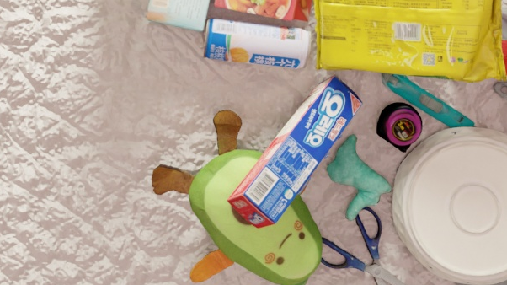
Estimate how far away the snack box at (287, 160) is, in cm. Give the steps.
Opposite edges: (347, 86), (242, 221)
Actual size: about 21.2 cm
Size in the image = sqrt((347 - 242)^2 + (221 - 86)^2) = 171 px
Focal length: about 770 px
Distance from the camera = focal length * actual size / size in the image = 770 * 21.2 / 171 = 95.5 cm
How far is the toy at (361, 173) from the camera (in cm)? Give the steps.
Opposite edges: (337, 149), (377, 203)
Actual size: about 9.0 cm
Size in the image = sqrt((377 - 337)^2 + (203 - 149)^2) = 67 px
Distance from the camera = focal length * actual size / size in the image = 770 * 9.0 / 67 = 103.4 cm
